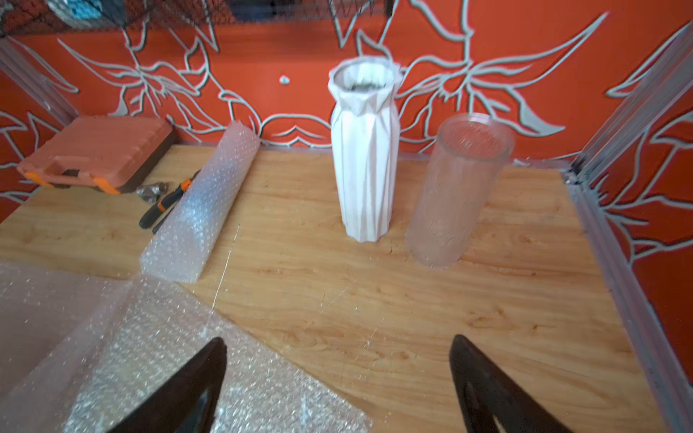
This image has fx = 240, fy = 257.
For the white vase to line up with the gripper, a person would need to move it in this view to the left.
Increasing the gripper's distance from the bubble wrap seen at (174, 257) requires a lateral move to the right.
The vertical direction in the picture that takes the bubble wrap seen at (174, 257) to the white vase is up.
